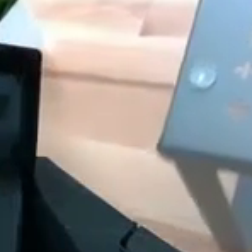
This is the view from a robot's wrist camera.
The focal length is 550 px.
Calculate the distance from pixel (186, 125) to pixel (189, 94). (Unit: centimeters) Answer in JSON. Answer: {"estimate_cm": 1.2}
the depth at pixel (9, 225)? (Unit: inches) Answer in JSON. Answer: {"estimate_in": 3.0}
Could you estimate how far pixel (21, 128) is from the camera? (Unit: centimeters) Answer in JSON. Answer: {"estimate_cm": 10.0}
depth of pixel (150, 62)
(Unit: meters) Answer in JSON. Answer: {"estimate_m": 0.411}
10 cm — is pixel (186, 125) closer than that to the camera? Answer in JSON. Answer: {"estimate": false}
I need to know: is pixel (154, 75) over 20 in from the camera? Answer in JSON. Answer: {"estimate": false}
